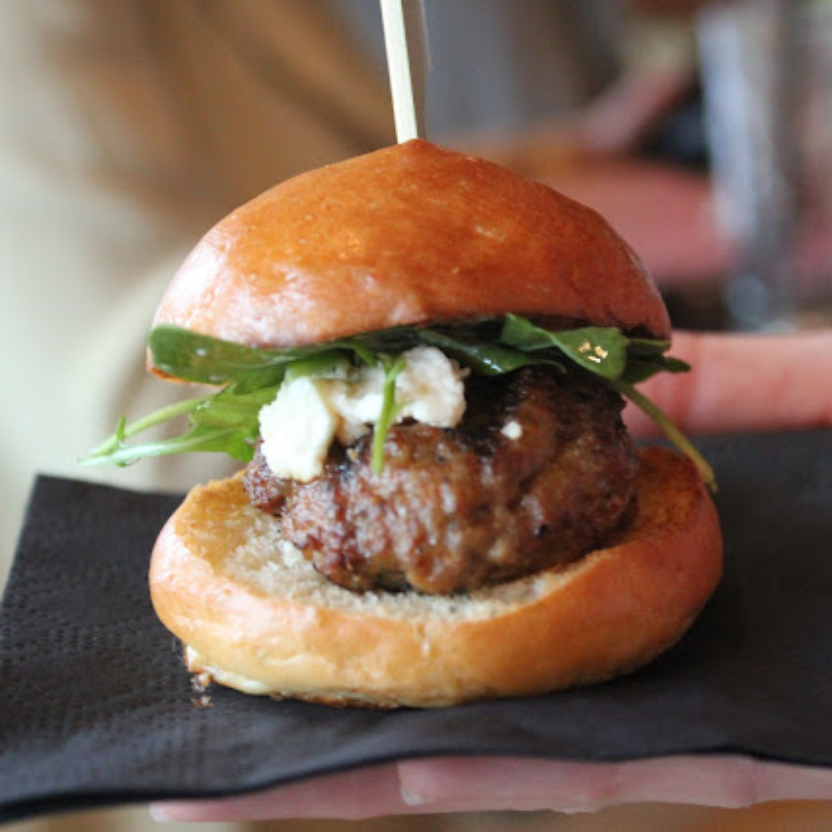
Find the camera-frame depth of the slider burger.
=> About 19.0 centimetres.
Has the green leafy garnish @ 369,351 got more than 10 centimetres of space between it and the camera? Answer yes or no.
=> Yes.
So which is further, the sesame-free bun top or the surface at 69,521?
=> The surface at 69,521.
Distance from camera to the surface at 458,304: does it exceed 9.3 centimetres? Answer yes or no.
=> Yes.
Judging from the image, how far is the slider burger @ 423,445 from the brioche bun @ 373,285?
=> About 2.0 centimetres.
